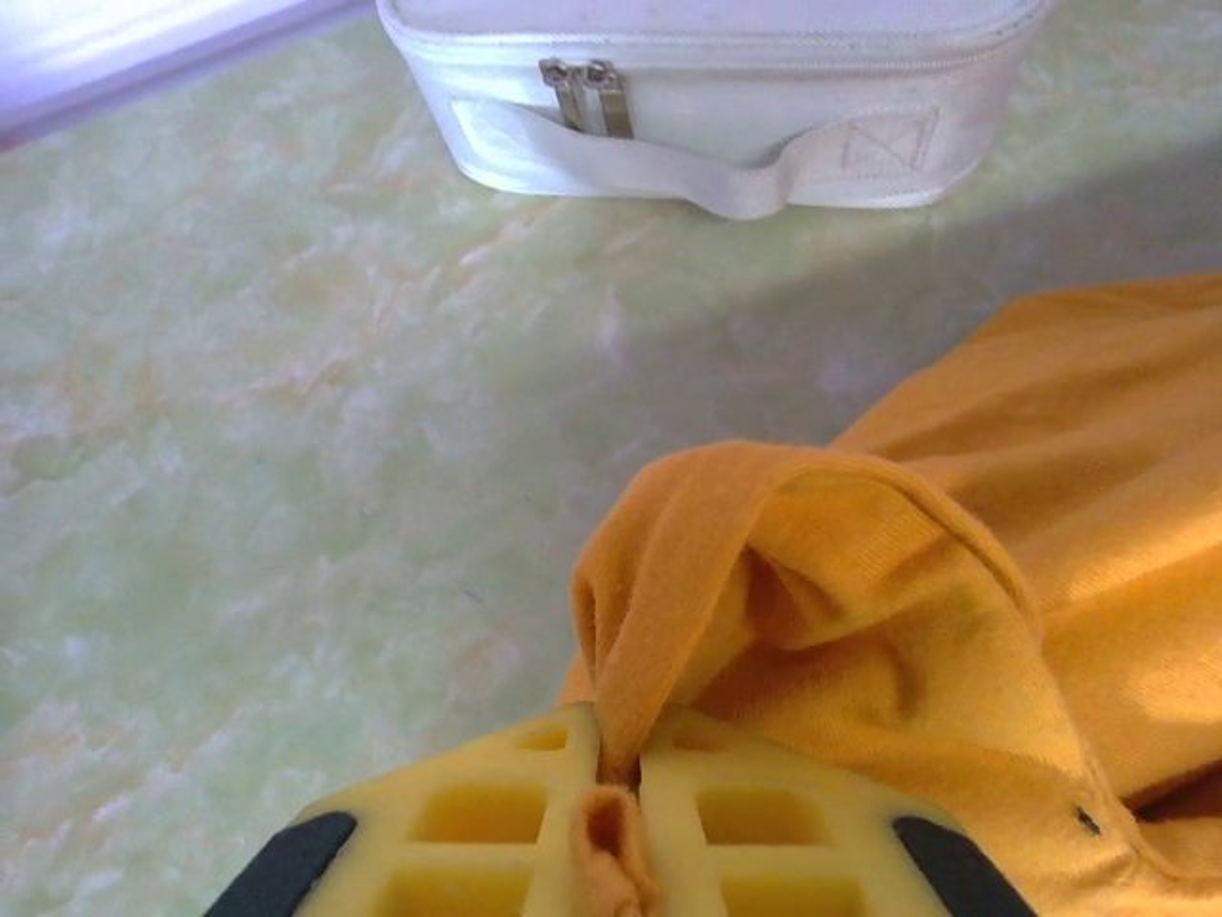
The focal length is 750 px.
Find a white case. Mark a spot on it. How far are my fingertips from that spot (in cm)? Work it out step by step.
Where the fingertips would meet: at (619, 692), depth ≈ 9.5 cm
White case: at (745, 106), depth ≈ 27.4 cm
Ahead = object depth - fingertip depth = 27.4 - 9.5 = 17.9 cm
Right of the fingertips ≈ 4.8 cm
Down from the fingertips ≈ -15.9 cm
Straight-line distance = sqrt(ahead^2 + right^2 + down^2) = sqrt(17.9^2 + 4.8^2 + (-15.9)^2) = 24.4 cm
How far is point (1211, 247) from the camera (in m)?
0.30
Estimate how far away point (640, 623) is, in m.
0.08
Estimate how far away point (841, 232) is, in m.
0.33
